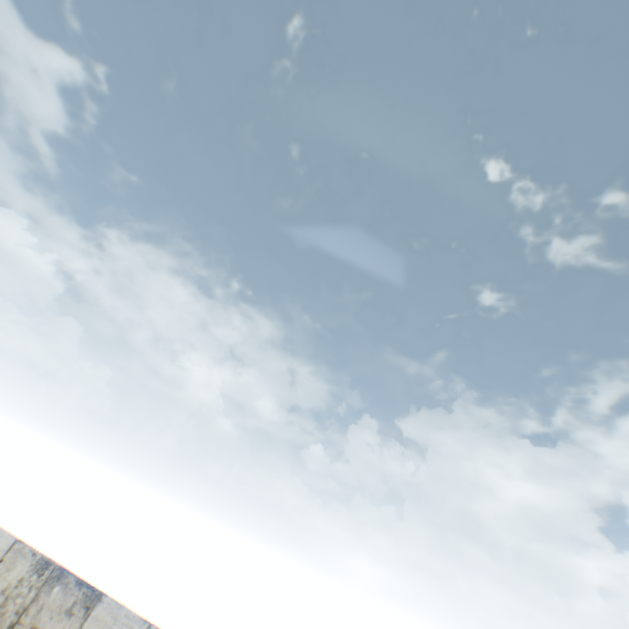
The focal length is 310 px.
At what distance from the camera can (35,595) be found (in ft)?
20.4

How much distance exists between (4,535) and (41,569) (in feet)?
4.44

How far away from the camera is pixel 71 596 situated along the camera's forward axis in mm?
6184

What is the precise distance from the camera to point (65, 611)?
19.8 feet

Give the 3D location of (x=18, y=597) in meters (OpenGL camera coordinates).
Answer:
(-5.87, -5.60, -6.23)

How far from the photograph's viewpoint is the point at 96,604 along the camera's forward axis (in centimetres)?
607

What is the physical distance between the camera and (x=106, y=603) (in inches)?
239

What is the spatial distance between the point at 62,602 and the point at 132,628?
158 centimetres

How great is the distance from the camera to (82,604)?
6.09 m

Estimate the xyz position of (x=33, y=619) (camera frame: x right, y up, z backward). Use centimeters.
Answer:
(-535, -582, -600)

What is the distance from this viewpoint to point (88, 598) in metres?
6.15

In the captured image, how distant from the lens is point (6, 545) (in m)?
6.81

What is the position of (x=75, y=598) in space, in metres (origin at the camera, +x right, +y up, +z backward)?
(-4.69, -5.55, -6.16)

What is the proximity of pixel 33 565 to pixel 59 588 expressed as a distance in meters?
0.83

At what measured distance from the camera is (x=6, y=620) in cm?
601

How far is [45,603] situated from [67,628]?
0.71m
